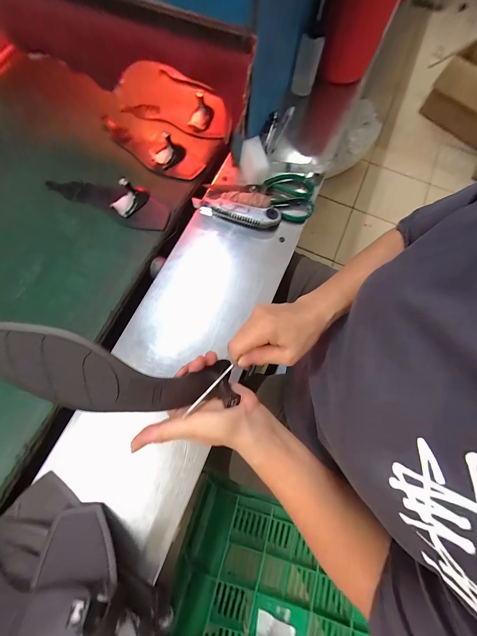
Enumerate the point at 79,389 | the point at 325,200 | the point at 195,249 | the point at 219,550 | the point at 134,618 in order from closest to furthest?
the point at 79,389, the point at 134,618, the point at 195,249, the point at 219,550, the point at 325,200

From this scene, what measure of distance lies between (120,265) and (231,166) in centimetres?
29.6

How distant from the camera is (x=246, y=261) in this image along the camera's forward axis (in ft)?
1.434

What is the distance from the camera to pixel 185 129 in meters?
0.541

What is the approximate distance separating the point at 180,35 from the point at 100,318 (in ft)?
1.442

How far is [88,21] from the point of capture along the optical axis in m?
0.381

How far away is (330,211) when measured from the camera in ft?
4.881

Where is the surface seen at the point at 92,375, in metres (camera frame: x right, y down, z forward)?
(-0.132, 0.051, 0.221)

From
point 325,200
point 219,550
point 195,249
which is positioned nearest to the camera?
point 195,249

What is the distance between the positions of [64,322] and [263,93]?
0.879m

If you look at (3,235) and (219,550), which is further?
(219,550)

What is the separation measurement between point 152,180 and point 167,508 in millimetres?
576

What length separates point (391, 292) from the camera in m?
0.226

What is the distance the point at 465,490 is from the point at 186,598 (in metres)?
0.630

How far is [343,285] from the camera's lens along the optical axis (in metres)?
0.326

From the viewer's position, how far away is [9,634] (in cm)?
23.5

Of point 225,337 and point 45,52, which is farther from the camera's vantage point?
point 45,52

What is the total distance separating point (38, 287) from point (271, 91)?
850 millimetres

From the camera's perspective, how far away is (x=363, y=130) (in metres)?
1.364

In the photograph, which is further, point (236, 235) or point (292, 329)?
point (236, 235)

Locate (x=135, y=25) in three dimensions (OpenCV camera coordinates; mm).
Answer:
(-155, -441, 363)

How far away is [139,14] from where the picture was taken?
34.6cm

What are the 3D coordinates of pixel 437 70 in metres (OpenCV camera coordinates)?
(1.447, -1.801, 1.751)
